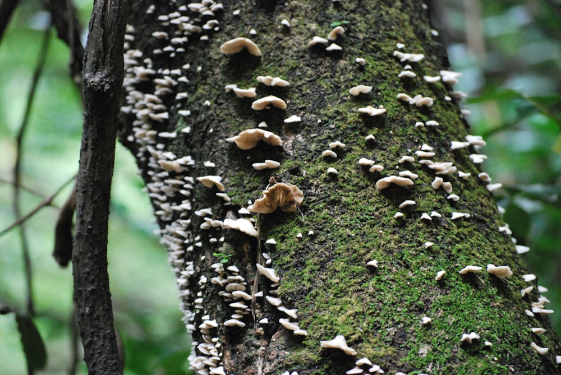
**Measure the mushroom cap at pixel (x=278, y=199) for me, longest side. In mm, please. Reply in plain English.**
The object referred to as the mushroom cap at pixel (x=278, y=199) is roughly 42 mm long.

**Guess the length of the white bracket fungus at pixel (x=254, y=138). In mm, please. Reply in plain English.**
The longest visible dimension of the white bracket fungus at pixel (x=254, y=138) is 41 mm.

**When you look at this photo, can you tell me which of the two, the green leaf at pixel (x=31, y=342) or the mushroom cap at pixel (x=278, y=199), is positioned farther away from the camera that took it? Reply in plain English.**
Of the two, the green leaf at pixel (x=31, y=342) and the mushroom cap at pixel (x=278, y=199), the farther is the green leaf.

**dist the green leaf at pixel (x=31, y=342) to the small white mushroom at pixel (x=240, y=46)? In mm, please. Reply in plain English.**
As the crow flies, the green leaf at pixel (x=31, y=342) to the small white mushroom at pixel (x=240, y=46) is 311 mm.

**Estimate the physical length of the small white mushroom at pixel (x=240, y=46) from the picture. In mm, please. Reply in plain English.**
The real-world length of the small white mushroom at pixel (x=240, y=46) comes to approximately 31 mm.

